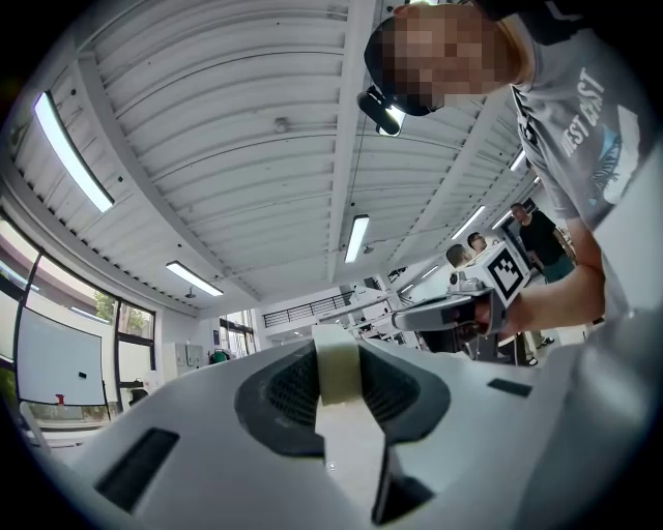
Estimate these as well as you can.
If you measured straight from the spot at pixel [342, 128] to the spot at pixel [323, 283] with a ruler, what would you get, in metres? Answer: I get 3.58 m.
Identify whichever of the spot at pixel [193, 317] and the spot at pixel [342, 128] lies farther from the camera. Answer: It's the spot at pixel [193, 317].
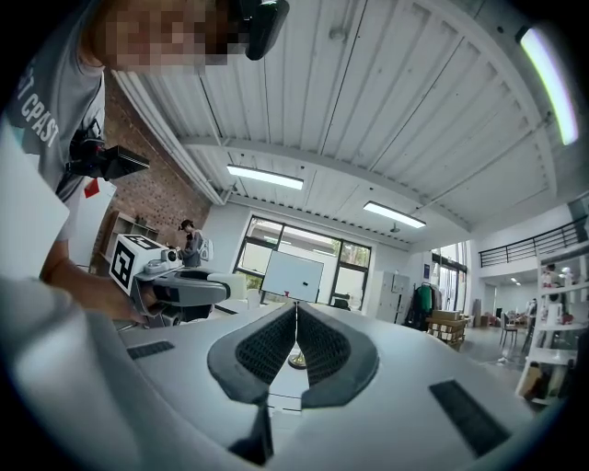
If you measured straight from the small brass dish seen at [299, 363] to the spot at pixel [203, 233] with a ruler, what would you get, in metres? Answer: I get 3.76 m.
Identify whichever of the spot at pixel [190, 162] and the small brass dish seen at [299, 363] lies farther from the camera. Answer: It's the spot at pixel [190, 162].
